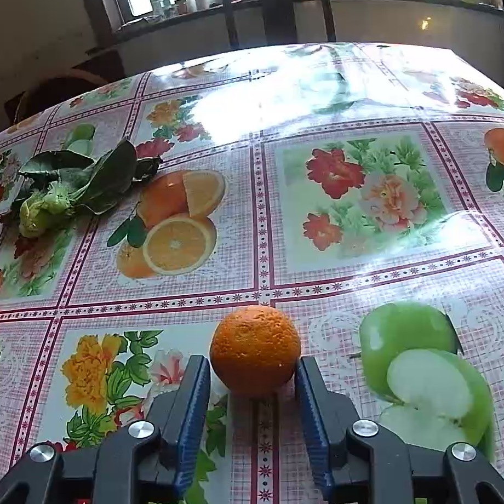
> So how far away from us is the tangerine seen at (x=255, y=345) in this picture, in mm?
114mm
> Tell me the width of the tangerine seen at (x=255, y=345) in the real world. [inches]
1.3in
